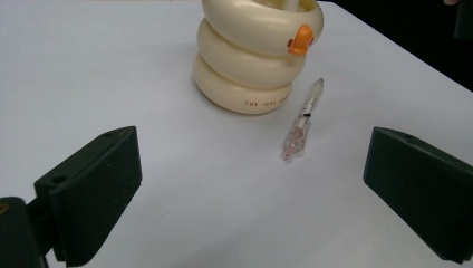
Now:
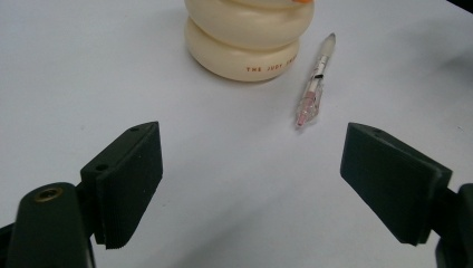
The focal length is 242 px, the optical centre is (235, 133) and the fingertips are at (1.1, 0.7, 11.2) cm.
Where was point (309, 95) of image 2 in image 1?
[297, 131]
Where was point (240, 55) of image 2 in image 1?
[239, 90]
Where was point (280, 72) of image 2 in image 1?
[273, 108]
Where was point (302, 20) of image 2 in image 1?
[295, 68]
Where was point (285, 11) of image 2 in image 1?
[281, 59]
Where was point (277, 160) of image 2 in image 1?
[266, 184]
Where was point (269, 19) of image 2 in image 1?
[267, 64]
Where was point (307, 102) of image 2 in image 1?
[295, 136]
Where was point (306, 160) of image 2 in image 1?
[291, 187]
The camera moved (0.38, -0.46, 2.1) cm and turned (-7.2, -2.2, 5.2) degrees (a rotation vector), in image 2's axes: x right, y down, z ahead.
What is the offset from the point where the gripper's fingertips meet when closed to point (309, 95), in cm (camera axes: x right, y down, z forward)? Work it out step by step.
In image 1: (297, 131)
Lens distortion: small
Corrected for the turn = (297, 131) rotated by (7.2, 2.2, -5.2) degrees = (306, 94)
Shift in x = 306 − 309 = -3 px, too small to triangulate
Depth by eye ≈ 19.8 cm
Right of the camera = (x − centre x) × depth ÷ focal length = (309 − 235) × 19.8 ÷ 242 = 6.1 cm
Down from the camera = (y − centre y) × depth ÷ focal length = (95 − 133) × 19.8 ÷ 242 = -3.1 cm
Offset = (right, down, depth) − fingertips = (6.1, -3.1, 19.8) − (1.1, 0.7, 11.2) = (5.0, -3.8, 8.6) cm
Would closing now pinch that exact spot? no
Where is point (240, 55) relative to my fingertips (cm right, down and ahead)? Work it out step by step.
In image 1: (239, 90)
Lens distortion: small
Corrected for the turn = (239, 90) rotated by (7.2, 2.2, -5.2) degrees = (243, 57)
Shift in x = 243 − 240 = 3 px, too small to triangulate
Depth by eye ≈ 18.1 cm
Right of the camera = (x − centre x) × depth ÷ focal length = (240 − 235) × 18.1 ÷ 242 = 0.4 cm
Down from the camera = (y − centre y) × depth ÷ focal length = (55 − 133) × 18.1 ÷ 242 = -5.8 cm
Offset = (right, down, depth) − fingertips = (0.4, -5.8, 18.1) − (1.1, 0.7, 11.2) = (-0.7, -6.5, 6.9) cm
Would closing now pinch that exact spot? no
